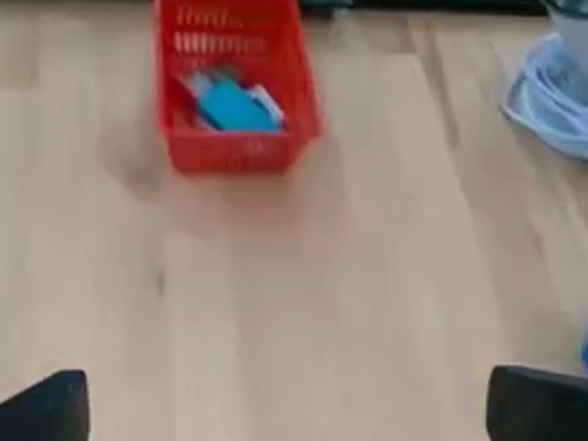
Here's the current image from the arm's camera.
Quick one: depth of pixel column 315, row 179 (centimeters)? I'd estimate 55.1 centimetres.
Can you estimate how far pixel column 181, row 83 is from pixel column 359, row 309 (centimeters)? I get 23.5 centimetres.
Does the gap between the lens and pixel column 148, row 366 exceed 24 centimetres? Yep
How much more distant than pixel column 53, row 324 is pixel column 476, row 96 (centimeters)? Just about 19.8 centimetres.
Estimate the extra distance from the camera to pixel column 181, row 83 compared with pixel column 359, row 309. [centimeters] Roughly 8.4 centimetres.
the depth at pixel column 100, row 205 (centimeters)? 50.0 centimetres or so.
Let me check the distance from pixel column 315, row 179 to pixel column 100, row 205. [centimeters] About 16.4 centimetres.
